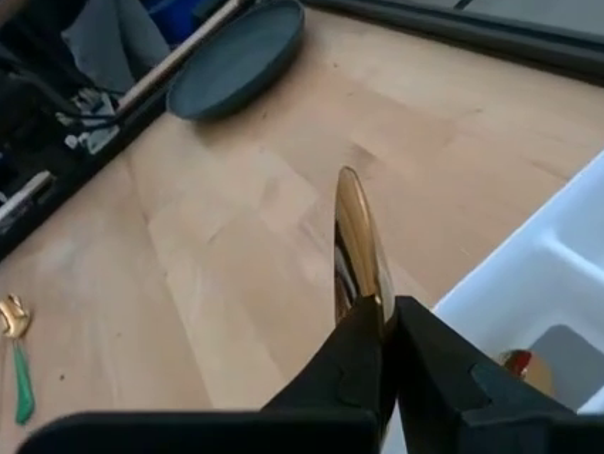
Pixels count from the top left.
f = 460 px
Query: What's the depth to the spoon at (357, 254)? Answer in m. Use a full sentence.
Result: The distance from the camera to the spoon at (357, 254) is 0.109 m.
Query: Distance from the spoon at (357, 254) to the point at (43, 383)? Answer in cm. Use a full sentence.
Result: distance from the point at (43, 383) to the spoon at (357, 254) is roughly 39.9 cm
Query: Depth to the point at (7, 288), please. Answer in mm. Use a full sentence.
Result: In this image, the depth of the point at (7, 288) is roughly 574 mm.
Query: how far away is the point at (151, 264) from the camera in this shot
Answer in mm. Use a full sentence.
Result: The estimated depth of the point at (151, 264) from the camera is 424 mm.
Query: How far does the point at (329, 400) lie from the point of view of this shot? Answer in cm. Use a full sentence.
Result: In this image, the depth of the point at (329, 400) is roughly 6.0 cm.
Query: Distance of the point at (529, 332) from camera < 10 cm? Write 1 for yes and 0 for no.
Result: 0
